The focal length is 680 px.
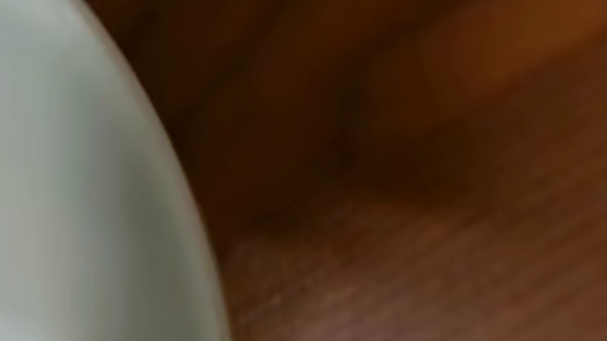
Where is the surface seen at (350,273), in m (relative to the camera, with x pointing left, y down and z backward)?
(-0.009, 0.021, -0.138)

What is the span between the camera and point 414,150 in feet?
0.448

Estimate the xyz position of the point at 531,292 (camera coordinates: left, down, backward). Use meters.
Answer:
(-0.043, 0.024, -0.136)

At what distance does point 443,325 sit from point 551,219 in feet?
0.096

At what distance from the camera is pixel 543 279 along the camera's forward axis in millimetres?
136

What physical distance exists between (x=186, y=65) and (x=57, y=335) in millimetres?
60

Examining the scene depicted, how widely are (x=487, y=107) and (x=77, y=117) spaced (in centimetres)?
7.9

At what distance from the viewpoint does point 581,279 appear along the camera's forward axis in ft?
0.444

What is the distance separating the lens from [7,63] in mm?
126

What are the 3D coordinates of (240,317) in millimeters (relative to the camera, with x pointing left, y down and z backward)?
(14, 30, -139)

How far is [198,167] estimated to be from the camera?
0.456ft

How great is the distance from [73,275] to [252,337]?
39 mm

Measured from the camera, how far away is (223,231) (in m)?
0.139

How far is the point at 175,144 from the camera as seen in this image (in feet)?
0.456

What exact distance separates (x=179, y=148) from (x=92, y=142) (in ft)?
0.065

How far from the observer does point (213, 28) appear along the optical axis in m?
0.138

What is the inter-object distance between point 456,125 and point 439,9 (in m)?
0.023

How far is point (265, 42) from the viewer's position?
0.138 meters
